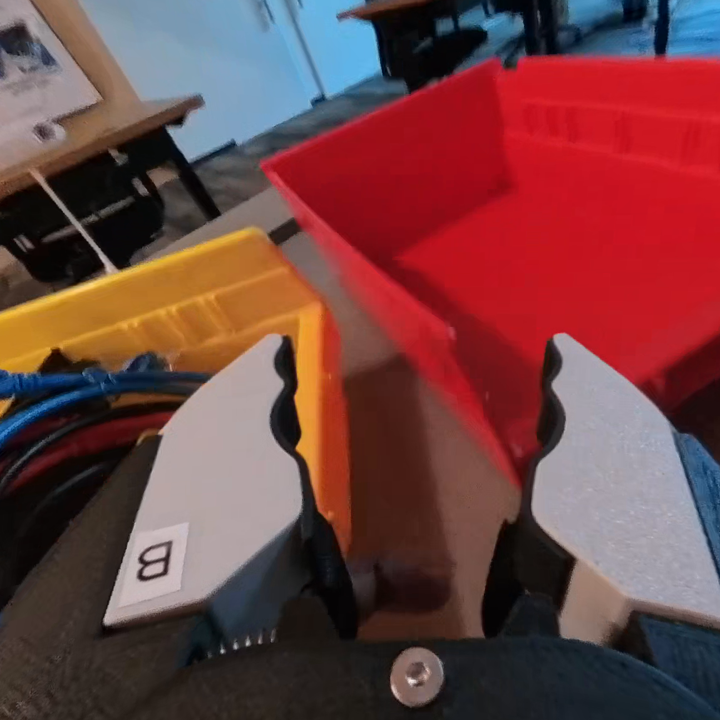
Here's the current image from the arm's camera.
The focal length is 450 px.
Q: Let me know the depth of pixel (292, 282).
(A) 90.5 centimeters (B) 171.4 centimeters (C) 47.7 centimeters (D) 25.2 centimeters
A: D
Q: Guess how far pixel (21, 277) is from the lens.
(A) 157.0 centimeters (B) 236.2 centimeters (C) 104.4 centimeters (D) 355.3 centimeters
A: D
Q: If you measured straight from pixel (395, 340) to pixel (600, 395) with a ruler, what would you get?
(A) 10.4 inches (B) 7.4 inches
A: B
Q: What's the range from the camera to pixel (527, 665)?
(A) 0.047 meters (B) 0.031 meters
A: A
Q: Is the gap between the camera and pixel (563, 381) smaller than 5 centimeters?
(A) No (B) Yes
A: A
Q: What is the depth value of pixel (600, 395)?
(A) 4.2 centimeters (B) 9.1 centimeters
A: B
